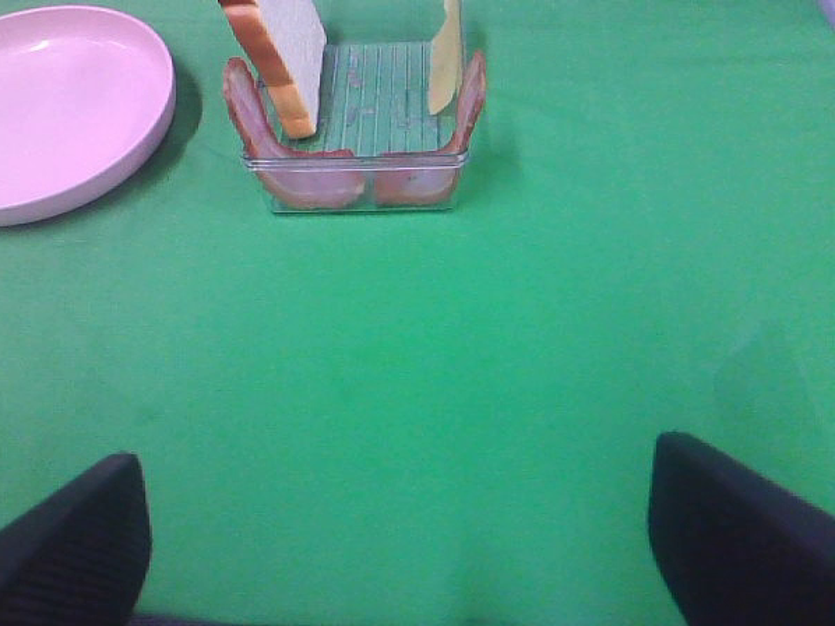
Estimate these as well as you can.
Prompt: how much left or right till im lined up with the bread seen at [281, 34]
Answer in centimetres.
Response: left by 5.8 cm

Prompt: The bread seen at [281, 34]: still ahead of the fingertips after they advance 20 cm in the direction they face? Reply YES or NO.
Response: YES

